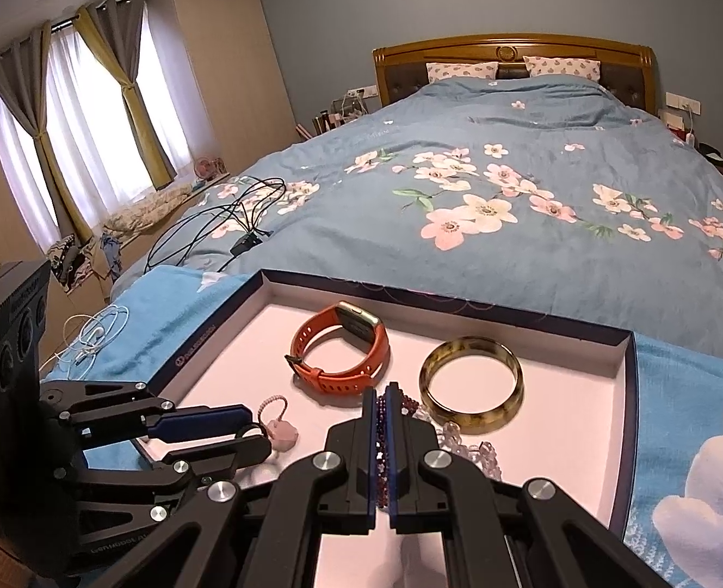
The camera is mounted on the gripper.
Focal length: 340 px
what is distance of point (x=112, y=176) to the camera
In cm, please. Answer: 183.3 cm from the camera.
Depth to point (x=168, y=345), please. In cm, please. Answer: The camera is 29.4 cm from point (x=168, y=345).
how much further is point (x=297, y=157) than point (x=148, y=298) from the cam
In cm, please. Answer: My estimate is 75.6 cm.
Compute the norm of the vector from point (x=414, y=569) to point (x=168, y=345). In cm, please. Answer: roughly 29.3 cm
How far is point (x=224, y=85) away from point (x=297, y=157), in cm? Answer: Around 165.5 cm.
Compare the depth of point (x=224, y=85) and point (x=278, y=406). Which is farther? Answer: point (x=224, y=85)
If I'm looking through this camera, how far away is point (x=414, y=569), in cm? Answer: The camera is 11.3 cm from point (x=414, y=569).
